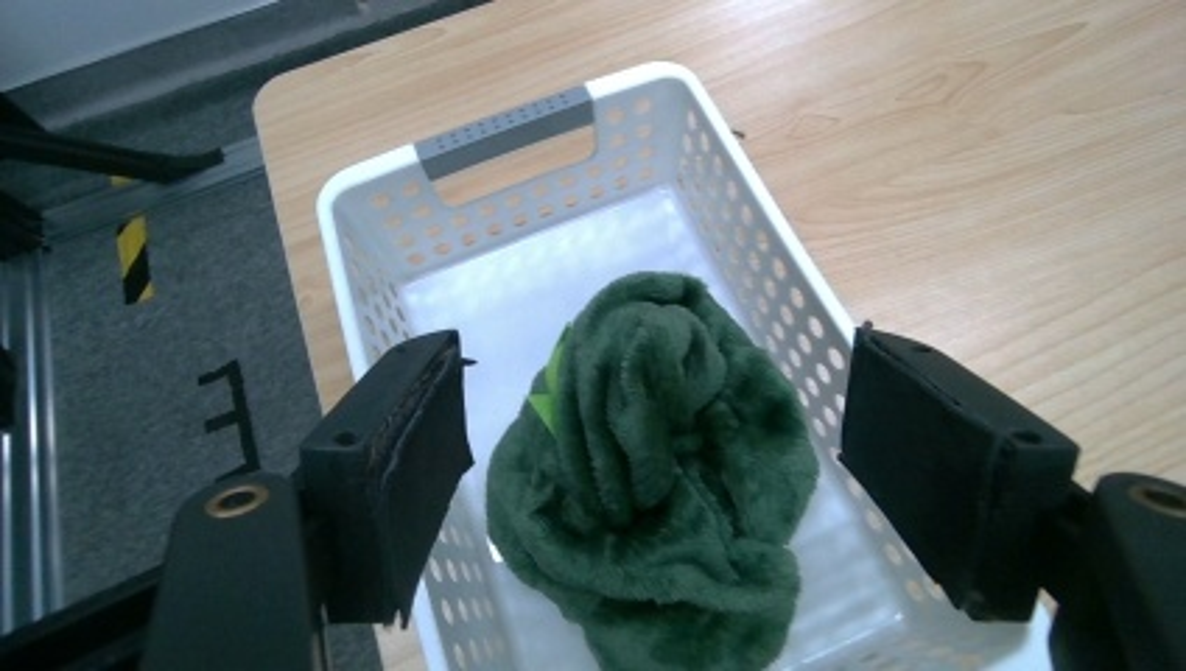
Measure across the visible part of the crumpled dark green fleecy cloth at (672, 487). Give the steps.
Physical span ≈ 11.8 cm
Opposite edges: (552, 599), (786, 383)
Apparent span = √((786 - 552)² + (599 - 383)²) = 318 px
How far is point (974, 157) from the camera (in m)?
0.330
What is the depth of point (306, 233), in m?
0.340
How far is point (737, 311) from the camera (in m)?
0.294
